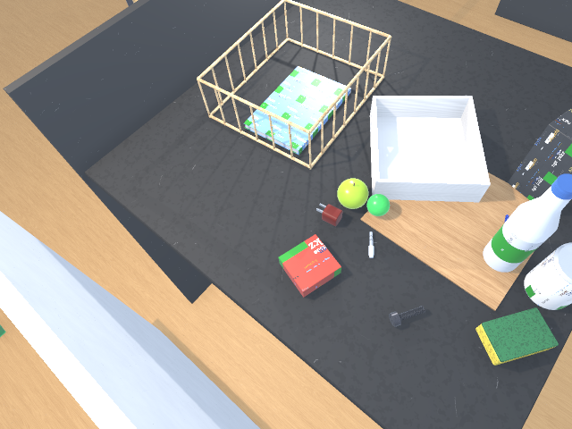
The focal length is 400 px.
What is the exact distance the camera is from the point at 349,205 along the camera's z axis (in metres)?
0.765

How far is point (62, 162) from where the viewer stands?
2.112 meters

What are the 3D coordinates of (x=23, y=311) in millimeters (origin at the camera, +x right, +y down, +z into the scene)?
(-249, 92, 383)

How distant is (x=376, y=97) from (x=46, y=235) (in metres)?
1.710

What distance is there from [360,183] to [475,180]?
22.9 cm

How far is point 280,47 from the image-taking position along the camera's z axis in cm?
104.9

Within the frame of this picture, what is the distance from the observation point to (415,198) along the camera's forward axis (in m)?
0.788

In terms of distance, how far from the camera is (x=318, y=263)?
0.712 meters

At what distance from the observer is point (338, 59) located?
39.71 inches

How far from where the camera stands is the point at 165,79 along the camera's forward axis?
0.930m

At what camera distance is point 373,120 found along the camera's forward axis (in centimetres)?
83.6

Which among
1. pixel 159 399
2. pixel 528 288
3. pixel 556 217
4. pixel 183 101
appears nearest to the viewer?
pixel 159 399

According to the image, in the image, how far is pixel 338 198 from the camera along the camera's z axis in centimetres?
78.2

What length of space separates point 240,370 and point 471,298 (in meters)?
1.066

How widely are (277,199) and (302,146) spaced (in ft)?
0.449

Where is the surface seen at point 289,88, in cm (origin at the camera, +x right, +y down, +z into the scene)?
(0.7, -29.7, 95.6)

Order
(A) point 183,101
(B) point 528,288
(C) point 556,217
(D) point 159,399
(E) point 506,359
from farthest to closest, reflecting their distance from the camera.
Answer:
1. (A) point 183,101
2. (B) point 528,288
3. (E) point 506,359
4. (C) point 556,217
5. (D) point 159,399

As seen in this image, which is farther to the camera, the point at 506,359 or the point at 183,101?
the point at 183,101

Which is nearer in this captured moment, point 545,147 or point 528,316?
point 528,316

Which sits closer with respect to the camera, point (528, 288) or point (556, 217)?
point (556, 217)

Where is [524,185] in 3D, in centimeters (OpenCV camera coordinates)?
(45.1, -5.5, 76.5)

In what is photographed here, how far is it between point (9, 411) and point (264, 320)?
55.28 inches

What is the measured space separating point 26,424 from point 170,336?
0.583 metres
